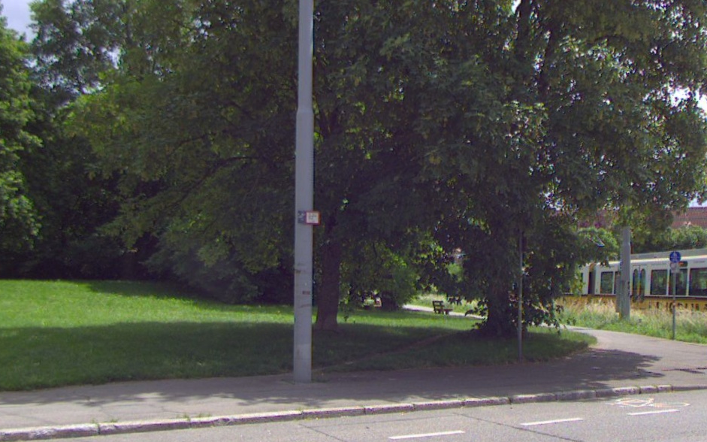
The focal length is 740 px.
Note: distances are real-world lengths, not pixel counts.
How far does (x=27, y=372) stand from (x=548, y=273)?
14.1m

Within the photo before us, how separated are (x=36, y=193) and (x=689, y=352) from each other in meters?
30.5

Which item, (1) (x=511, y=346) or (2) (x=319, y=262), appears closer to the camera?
(1) (x=511, y=346)

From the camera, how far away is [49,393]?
10.1 metres

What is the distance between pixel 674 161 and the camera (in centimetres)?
1924

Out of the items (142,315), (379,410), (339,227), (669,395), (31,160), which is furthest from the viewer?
(31,160)

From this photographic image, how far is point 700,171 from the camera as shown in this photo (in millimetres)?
19501

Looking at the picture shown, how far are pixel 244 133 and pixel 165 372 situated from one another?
522cm

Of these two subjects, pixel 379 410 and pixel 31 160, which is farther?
pixel 31 160

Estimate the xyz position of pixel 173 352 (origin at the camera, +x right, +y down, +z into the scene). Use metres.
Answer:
(-3.38, 2.36, 13.70)

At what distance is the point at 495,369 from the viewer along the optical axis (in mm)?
13564

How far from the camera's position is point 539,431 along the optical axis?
8.32 metres

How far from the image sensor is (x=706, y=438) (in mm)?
7917

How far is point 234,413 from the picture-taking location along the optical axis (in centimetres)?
895

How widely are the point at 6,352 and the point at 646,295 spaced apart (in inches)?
1215

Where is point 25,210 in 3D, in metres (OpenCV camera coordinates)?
(-15.74, -0.44, 35.72)

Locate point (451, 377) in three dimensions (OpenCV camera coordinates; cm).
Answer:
(167, 255, 1236)

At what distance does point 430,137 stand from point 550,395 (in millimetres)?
4544

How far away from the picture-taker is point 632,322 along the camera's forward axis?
91.8ft

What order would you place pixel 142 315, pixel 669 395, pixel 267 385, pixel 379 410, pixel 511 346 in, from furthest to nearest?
1. pixel 142 315
2. pixel 511 346
3. pixel 669 395
4. pixel 267 385
5. pixel 379 410

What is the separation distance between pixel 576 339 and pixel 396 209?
867 cm

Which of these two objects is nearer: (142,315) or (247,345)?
(247,345)

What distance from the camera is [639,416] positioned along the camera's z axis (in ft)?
30.9
